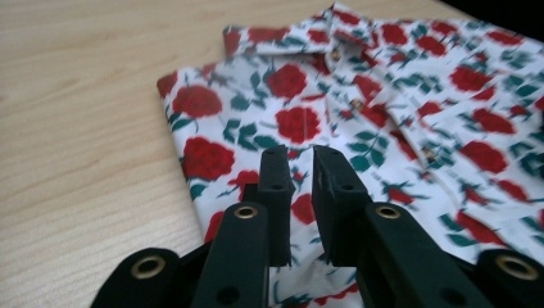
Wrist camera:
how far is it the surface at (x=297, y=204) to the surface at (x=499, y=107)
Report lengths in m. Reply in plain English.
The direct distance between the surface at (x=297, y=204) and the surface at (x=499, y=107) works out to 0.204 meters.
In this image, which is closer: the surface at (x=438, y=119) or the surface at (x=81, y=261)? Reply in plain English.
Comparing how far the surface at (x=438, y=119) and the surface at (x=81, y=261) are from the camera, the nearer is the surface at (x=81, y=261).
Give the depth of the surface at (x=297, y=204) relative to the camera. Report lengths in m. Reply in plain English.
The distance between the lens and the surface at (x=297, y=204) is 0.166 meters.
What's the distance from my viewpoint to the surface at (x=204, y=163), in m? Reply in plain English.
From the viewpoint of this photo, the surface at (x=204, y=163) is 0.177 meters away.
How far from the camera would you say the surface at (x=499, y=107) is, in m? Reply in plain English.
The surface at (x=499, y=107) sits 0.234 meters from the camera.
what is distance of the surface at (x=118, y=123) to the camera
Report lengths in m. Reply in plain English.
The image puts the surface at (x=118, y=123) at a depth of 0.201 meters.
